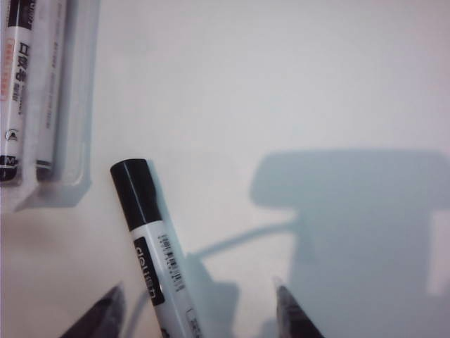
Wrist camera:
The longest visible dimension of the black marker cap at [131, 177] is 0.030 m.
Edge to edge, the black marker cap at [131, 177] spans 0.016 m.
